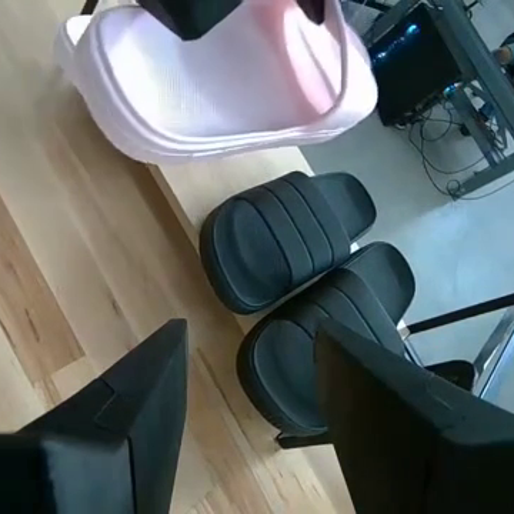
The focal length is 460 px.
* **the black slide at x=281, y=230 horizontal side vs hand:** right
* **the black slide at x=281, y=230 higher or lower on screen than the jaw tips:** higher
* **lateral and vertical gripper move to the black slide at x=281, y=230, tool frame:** 1.7 inches right, then 2.1 inches down
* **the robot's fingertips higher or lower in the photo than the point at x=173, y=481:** higher
